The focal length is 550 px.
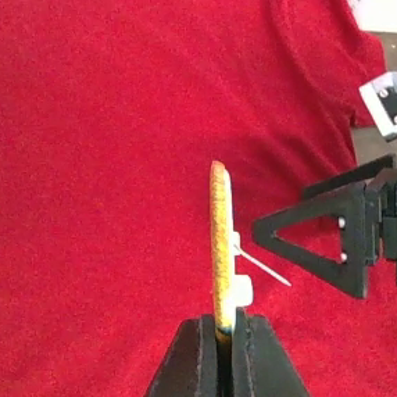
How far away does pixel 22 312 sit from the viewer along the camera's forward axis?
32.4cm

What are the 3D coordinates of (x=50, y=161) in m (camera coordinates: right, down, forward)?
(-0.098, -0.025, 0.365)

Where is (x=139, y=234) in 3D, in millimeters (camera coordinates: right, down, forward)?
(-40, 23, 375)

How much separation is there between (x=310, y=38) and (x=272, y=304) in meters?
0.28

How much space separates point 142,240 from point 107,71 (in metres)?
0.13

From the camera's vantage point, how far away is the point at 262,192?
43.3 cm

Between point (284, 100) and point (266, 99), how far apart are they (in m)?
0.02

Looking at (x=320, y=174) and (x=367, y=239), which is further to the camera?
(x=320, y=174)

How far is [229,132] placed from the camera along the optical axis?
1.445 feet

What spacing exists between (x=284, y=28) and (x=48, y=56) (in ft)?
0.76

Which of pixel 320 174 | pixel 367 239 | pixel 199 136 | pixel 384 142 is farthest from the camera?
pixel 384 142

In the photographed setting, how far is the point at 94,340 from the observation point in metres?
0.34

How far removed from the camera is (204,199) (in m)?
0.41

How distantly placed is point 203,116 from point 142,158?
0.231 feet

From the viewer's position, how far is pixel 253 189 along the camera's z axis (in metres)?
0.43

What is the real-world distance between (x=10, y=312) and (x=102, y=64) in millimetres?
192

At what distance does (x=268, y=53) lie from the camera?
1.631 ft

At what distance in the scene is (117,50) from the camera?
422mm

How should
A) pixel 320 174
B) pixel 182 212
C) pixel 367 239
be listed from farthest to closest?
pixel 320 174 → pixel 182 212 → pixel 367 239

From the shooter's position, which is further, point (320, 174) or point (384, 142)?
point (384, 142)

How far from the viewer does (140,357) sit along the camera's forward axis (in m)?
0.34

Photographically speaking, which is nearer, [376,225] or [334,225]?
[376,225]

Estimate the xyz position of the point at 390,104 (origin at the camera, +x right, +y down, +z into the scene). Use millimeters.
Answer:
(122, -59, 337)
